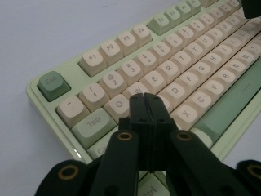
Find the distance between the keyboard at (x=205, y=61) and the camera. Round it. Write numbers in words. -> Sixteen centimetres.
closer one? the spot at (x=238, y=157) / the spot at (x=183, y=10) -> The spot at (x=238, y=157).
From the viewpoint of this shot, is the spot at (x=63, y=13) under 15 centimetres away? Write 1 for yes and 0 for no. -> 0
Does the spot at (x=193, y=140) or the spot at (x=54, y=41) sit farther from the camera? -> The spot at (x=54, y=41).
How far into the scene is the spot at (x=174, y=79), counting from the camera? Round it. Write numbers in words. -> Fifteen centimetres.
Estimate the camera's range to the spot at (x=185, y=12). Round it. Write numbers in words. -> Nineteen centimetres.
